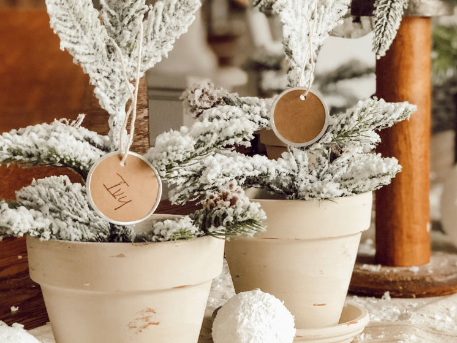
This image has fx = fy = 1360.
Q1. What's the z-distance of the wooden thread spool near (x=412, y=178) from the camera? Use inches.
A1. That's 41.1 inches.

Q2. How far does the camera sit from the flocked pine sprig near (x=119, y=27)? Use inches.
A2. Maybe 29.6 inches.

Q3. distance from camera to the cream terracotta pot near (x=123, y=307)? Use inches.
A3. It's 28.6 inches away.

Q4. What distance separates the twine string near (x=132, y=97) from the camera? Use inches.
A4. Around 29.6 inches.

